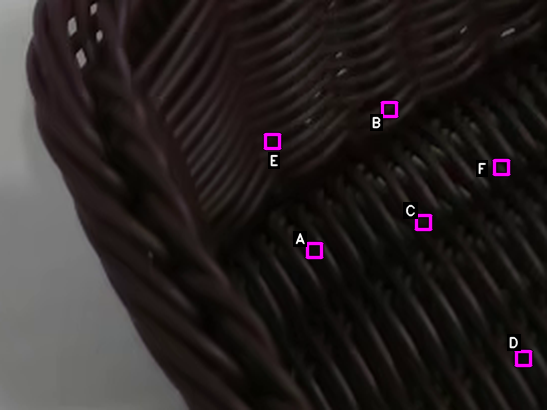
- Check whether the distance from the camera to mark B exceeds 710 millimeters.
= No.
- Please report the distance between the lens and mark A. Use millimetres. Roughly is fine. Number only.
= 385
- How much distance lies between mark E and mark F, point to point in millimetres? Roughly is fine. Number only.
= 80
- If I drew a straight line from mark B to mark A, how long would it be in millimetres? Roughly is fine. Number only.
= 51
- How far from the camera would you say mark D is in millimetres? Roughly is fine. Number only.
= 377
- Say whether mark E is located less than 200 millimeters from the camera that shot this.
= No.
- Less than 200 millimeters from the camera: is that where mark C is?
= No.
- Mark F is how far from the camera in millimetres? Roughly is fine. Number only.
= 400
